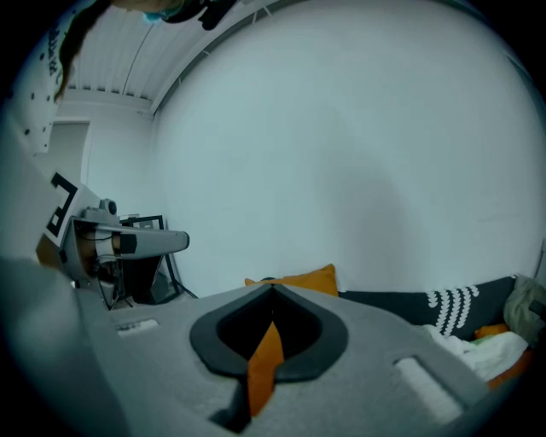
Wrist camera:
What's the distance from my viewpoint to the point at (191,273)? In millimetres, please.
1054mm.
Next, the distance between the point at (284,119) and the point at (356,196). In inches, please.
17.2in.
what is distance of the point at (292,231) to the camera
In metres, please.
0.534m.
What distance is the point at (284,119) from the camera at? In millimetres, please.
478mm.
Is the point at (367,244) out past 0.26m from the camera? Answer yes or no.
Yes.
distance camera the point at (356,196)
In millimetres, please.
402mm.
